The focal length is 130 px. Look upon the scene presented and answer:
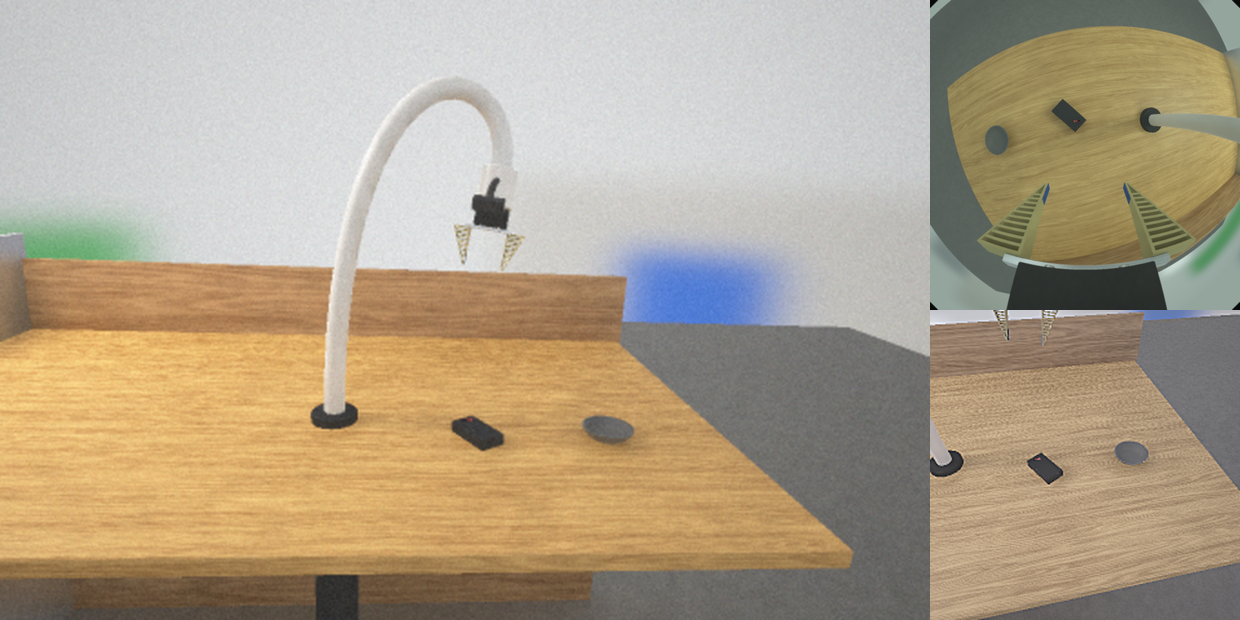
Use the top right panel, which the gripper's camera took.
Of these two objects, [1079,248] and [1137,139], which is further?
[1079,248]

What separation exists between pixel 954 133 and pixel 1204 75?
121.8cm

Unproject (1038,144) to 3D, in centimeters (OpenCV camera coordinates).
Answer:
(-15.0, -3.5, 40.7)

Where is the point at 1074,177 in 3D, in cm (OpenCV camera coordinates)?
(-3.5, 7.6, 44.5)

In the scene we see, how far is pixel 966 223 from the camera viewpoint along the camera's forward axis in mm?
1461

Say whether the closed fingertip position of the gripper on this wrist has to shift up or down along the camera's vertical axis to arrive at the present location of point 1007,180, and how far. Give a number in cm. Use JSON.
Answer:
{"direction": "down", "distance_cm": 6.3}

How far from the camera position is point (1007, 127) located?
383mm

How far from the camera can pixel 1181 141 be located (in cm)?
46.2

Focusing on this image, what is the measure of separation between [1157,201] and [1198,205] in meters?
0.410

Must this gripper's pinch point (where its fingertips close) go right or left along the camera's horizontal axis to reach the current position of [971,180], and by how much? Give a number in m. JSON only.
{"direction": "left", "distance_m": 0.477}

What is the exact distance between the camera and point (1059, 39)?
0.331 meters

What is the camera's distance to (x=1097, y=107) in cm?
40.1

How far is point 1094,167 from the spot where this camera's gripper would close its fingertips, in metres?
0.327

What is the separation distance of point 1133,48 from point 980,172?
75.6 cm

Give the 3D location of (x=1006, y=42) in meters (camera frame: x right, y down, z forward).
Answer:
(-0.952, -1.362, 0.998)

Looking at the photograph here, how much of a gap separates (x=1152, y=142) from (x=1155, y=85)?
218 mm

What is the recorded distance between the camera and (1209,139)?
48.3 cm

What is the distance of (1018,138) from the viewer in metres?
0.396

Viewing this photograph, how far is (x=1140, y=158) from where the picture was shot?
17.92 inches

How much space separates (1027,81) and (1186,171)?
0.749 meters

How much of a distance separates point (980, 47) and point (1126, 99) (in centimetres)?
204.4

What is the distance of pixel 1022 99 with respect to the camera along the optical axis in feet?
1.212

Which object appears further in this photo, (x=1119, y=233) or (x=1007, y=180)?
(x=1119, y=233)

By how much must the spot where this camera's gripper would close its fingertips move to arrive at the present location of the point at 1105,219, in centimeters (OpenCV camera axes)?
(8.2, 23.7, 38.1)
